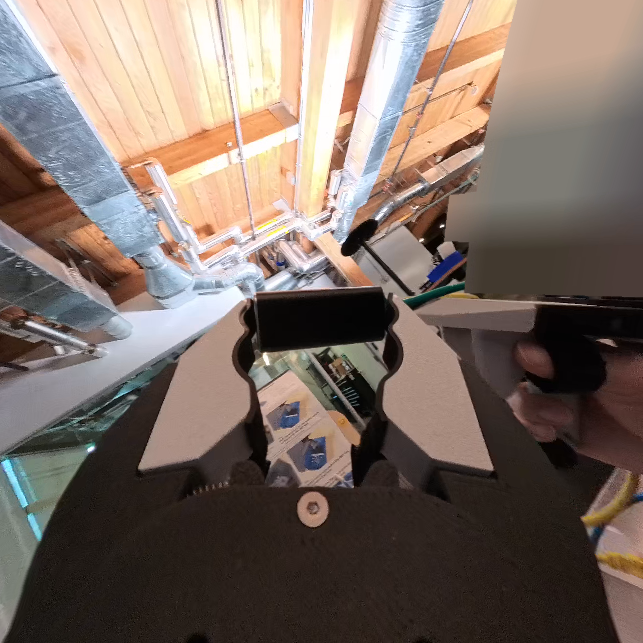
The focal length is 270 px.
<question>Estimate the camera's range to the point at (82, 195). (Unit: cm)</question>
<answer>158.3 centimetres</answer>
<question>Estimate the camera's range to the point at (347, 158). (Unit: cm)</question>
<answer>292.0 centimetres</answer>
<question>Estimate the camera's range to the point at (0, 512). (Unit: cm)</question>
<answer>243.1 centimetres</answer>
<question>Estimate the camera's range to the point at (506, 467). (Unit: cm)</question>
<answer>6.0 centimetres</answer>
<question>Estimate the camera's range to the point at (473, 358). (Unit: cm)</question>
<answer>18.5 centimetres</answer>
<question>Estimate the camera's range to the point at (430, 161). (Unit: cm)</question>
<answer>495.3 centimetres</answer>
